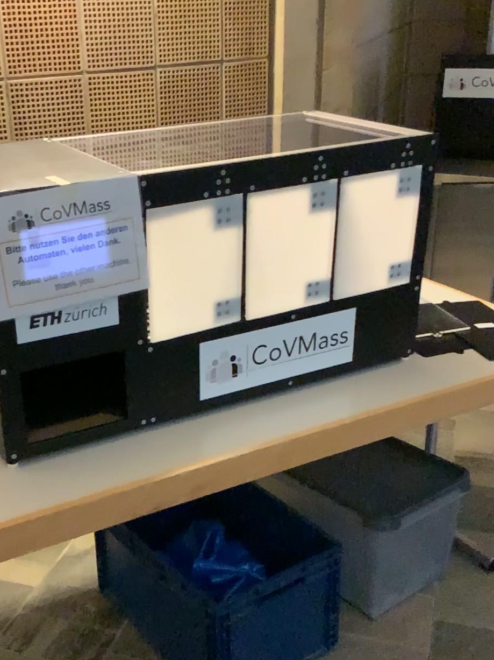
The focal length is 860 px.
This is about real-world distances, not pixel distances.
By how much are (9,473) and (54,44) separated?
1.50 m

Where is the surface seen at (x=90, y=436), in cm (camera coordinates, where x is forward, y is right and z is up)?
(169, -31, -21)

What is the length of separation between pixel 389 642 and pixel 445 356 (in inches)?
29.9

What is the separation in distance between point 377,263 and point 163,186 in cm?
56

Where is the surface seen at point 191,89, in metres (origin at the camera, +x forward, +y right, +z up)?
(2.89, -0.18, 0.79)

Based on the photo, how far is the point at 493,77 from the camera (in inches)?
169

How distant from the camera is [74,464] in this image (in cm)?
161

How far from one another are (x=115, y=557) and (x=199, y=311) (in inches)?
35.4

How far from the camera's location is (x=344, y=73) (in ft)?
10.6

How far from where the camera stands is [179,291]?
66.0 inches

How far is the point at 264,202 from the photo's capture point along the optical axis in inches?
67.6

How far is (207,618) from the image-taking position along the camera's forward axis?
1956 mm

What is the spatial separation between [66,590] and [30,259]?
1.28 metres

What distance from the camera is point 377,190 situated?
73.1 inches

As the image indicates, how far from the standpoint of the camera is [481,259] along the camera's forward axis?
4193 millimetres

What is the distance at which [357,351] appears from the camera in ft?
6.52

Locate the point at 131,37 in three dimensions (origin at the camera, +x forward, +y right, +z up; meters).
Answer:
(2.71, -0.36, 0.90)
